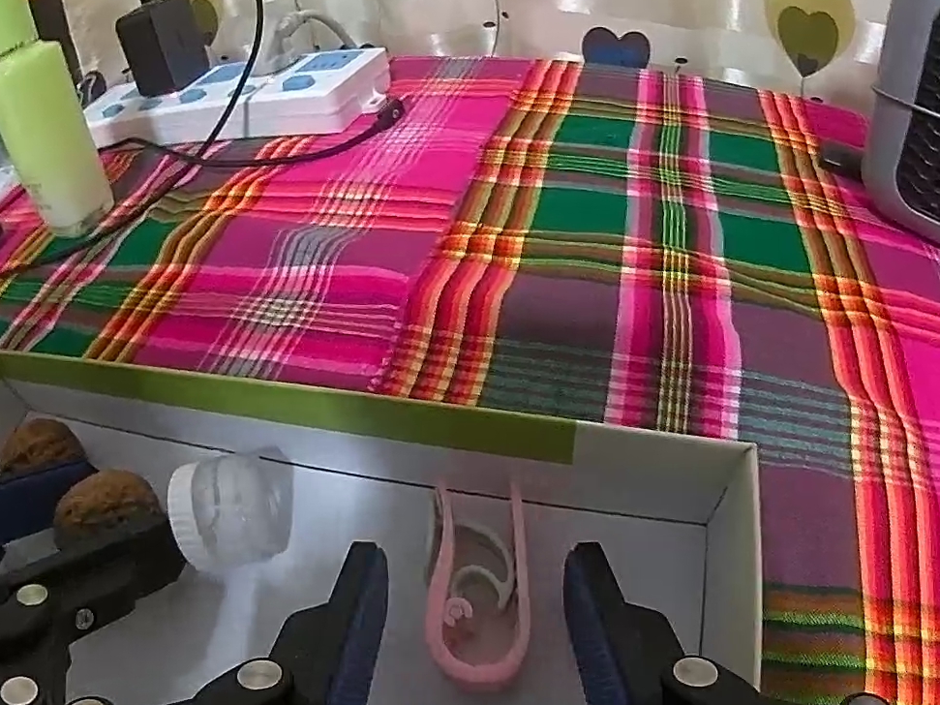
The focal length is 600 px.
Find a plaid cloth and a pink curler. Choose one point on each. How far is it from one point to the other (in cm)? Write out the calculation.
Plaid cloth: pixel (649, 252), depth ≈ 20.4 cm
Pink curler: pixel (476, 646), depth ≈ 11.0 cm
Difference in the image plane ≈ 12.1 cm
Depth difference = 20.4 - 11.0 = 9.4 cm
Total distance = √(difference in the image plane² + depth difference²) = √(12.1² + 9.4²) = 15.3 cm
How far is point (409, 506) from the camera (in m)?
0.146
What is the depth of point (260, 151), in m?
0.284
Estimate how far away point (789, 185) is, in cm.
23.1
